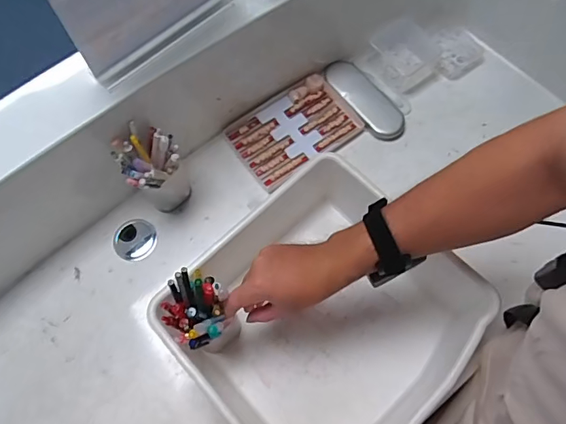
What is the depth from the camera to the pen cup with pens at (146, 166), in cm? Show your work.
Opposite edges: (129, 121), (177, 209)
Real size parallel to the image plane ≈ 14.7 cm
Size in pixels = √((177 − 129)² + (209 − 121)²) = 100 px
Focal length ≈ 450 px
Depth = focal length × real size / size in pixels = 450 × 14.7 / 100 = 66.2 cm
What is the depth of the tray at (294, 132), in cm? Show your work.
Opposite edges: (242, 163), (343, 98)
Real size parallel to the image plane ≈ 20.1 cm
Size in pixels = √((343 − 242)² + (163 − 98)²) = 120 px
Depth = focal length × real size / size in pixels = 450 × 20.1 / 120 = 75.4 cm
